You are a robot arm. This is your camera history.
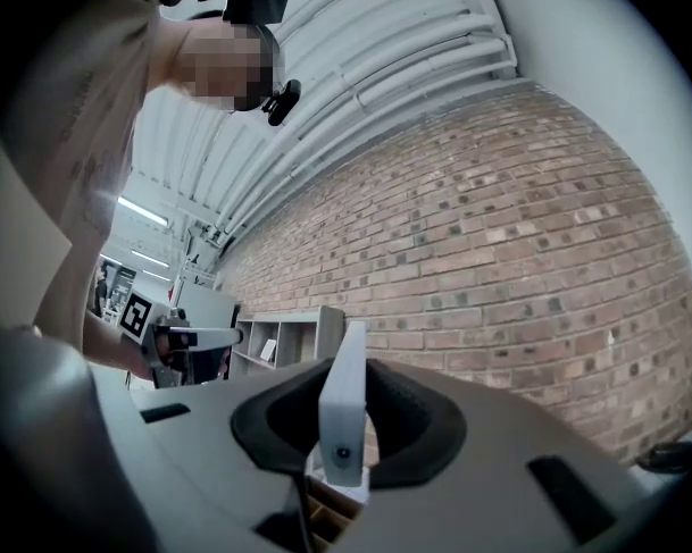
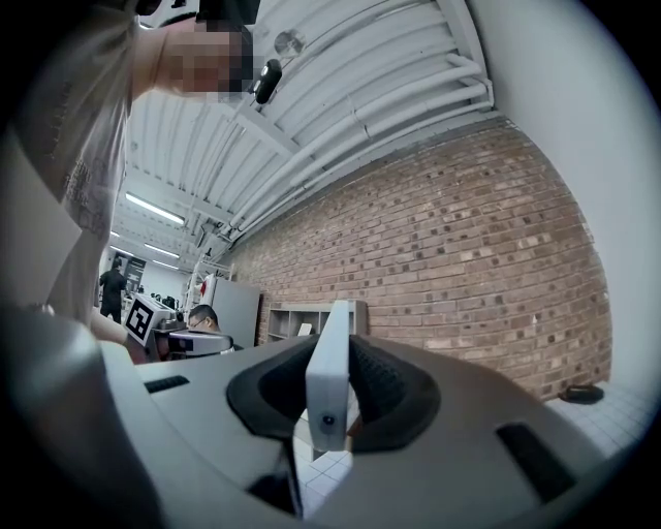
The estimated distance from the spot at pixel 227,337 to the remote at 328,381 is 24 centimetres.
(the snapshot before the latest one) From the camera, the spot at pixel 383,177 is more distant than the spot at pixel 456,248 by 34 centimetres.
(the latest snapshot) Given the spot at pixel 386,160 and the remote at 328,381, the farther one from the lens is the spot at pixel 386,160.
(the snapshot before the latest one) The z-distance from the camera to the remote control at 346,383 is 8 centimetres.
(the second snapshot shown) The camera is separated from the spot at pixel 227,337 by 21 centimetres.
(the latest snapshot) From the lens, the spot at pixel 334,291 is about 111 centimetres away.
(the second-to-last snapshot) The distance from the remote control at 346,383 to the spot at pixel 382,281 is 58 centimetres.
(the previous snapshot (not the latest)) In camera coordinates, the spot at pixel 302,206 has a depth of 134 centimetres.
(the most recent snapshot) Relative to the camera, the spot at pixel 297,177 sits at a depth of 149 centimetres.
